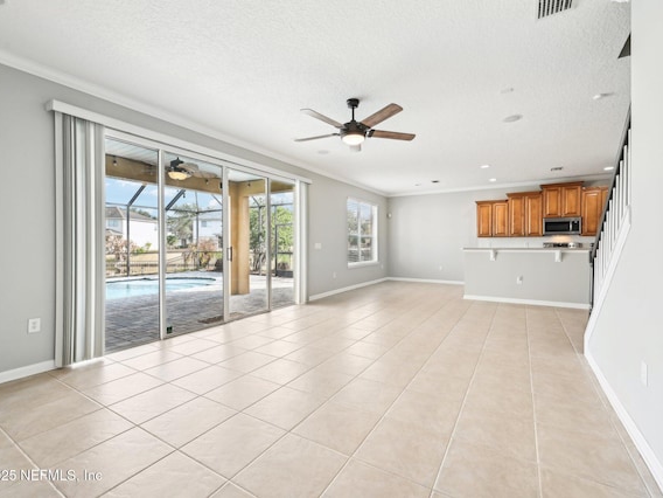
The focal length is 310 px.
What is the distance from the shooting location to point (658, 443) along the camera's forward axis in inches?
57.1

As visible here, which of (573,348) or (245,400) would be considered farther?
(573,348)

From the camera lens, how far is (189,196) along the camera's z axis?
14.6ft

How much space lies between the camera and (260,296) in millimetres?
6815

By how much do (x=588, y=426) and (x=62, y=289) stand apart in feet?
14.5

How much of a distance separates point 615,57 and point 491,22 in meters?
1.35

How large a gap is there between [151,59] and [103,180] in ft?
4.38

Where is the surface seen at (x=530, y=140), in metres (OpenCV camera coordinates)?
(3.12, -1.69, 4.68)

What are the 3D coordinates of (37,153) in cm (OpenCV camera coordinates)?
(-265, -86, 294)

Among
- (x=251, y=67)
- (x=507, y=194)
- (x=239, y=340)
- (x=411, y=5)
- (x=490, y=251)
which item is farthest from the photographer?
(x=507, y=194)

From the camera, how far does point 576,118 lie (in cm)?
386

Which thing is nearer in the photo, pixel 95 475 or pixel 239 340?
pixel 95 475

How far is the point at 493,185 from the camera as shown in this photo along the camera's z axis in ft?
26.4

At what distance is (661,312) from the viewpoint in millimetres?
1473

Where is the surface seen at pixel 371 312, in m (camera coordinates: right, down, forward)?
(0.70, 1.08, 5.20)

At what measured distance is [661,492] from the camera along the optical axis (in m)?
1.37

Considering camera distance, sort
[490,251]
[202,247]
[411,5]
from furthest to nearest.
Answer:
1. [490,251]
2. [202,247]
3. [411,5]

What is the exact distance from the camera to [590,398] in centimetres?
226

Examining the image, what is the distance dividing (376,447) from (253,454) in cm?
69

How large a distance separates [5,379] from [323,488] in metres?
3.01

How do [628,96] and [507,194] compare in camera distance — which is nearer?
[628,96]

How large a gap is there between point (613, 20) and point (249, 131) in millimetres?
3965

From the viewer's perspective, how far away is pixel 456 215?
28.5 feet
